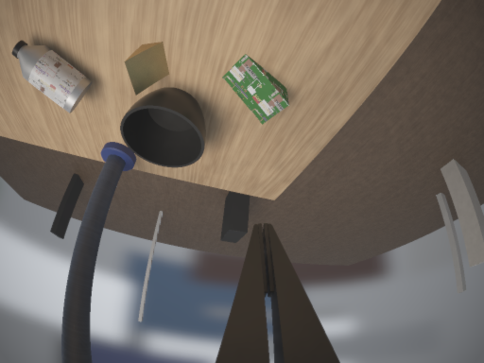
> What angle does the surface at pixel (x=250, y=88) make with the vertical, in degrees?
62
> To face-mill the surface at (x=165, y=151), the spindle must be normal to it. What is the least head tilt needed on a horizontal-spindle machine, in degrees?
11
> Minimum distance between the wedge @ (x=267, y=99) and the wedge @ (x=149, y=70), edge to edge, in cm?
8.0
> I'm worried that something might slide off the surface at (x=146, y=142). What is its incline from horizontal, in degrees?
78
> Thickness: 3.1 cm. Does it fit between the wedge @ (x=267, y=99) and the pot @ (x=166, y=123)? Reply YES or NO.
YES
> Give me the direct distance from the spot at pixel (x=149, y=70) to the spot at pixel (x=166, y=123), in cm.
12.8
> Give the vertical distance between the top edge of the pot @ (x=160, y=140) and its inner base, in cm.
6.9
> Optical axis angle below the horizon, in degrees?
33
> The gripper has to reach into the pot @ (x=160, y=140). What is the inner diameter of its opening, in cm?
12.8
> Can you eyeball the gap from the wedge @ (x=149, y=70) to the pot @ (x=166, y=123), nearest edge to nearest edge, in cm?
1.0
